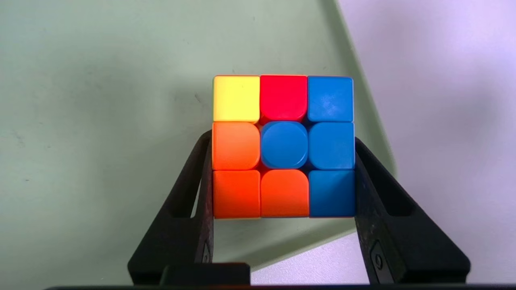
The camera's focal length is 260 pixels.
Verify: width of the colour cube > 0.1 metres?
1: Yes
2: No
2
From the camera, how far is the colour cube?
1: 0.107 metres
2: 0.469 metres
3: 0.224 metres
1
